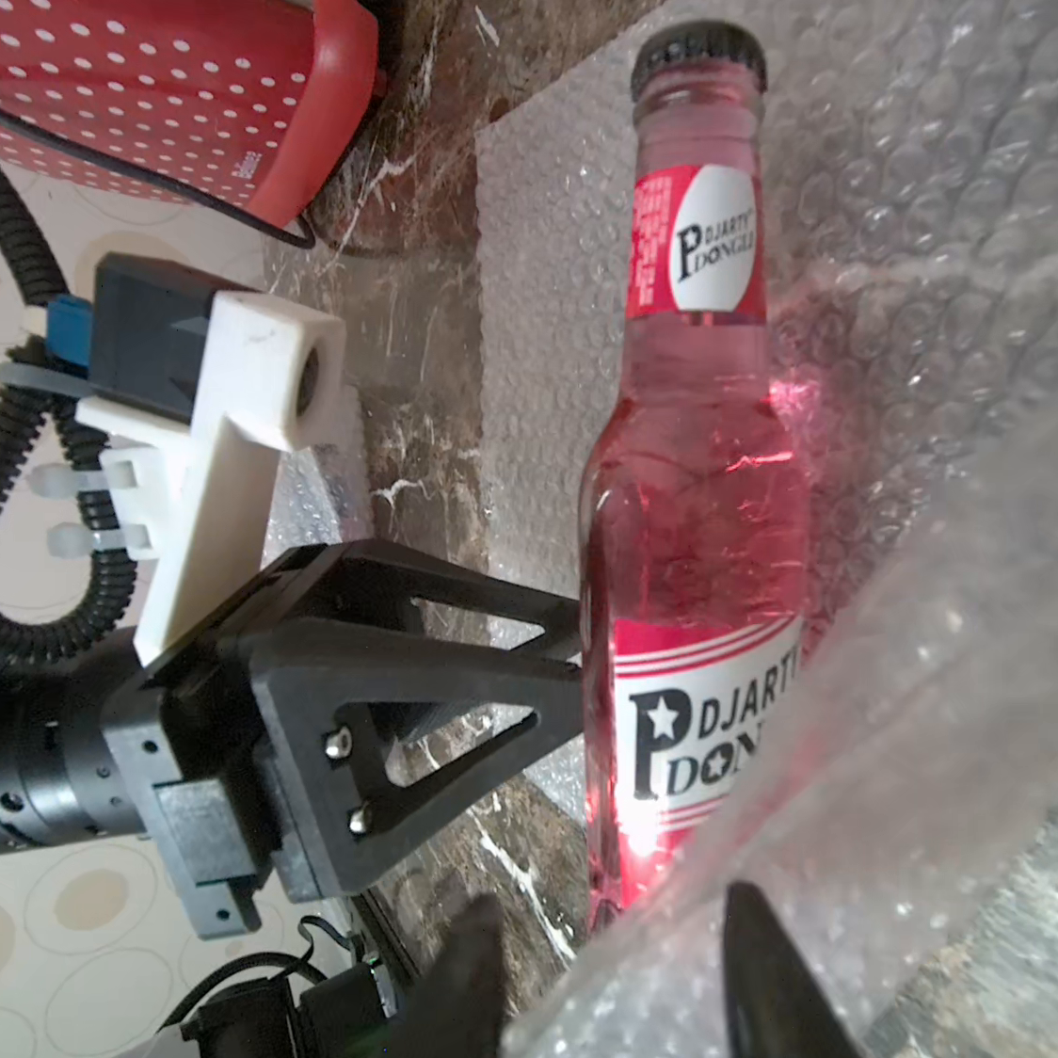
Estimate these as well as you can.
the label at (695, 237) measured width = 2.4 centimetres
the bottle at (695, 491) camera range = 12.3 centimetres
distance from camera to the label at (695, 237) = 11.7 centimetres
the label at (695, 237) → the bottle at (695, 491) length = 4.4 centimetres
